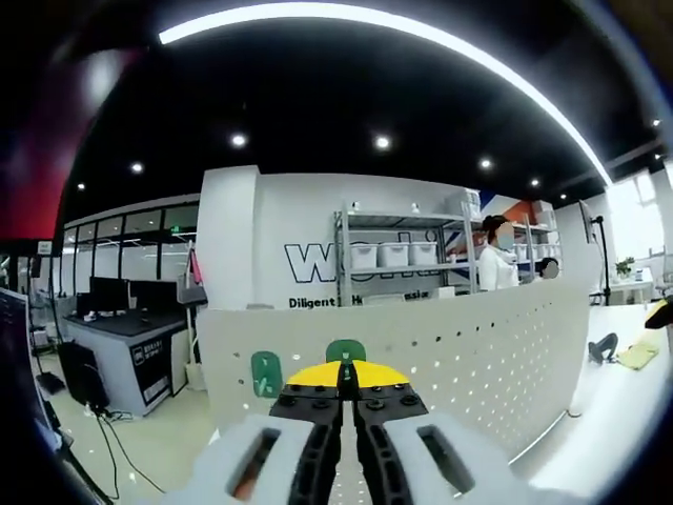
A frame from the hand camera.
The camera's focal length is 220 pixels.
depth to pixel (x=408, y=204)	2.961 m
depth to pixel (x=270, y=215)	2.624 m
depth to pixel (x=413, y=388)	0.177 m
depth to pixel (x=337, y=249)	2.705 m
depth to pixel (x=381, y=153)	2.807 m
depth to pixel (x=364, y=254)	2.165 m
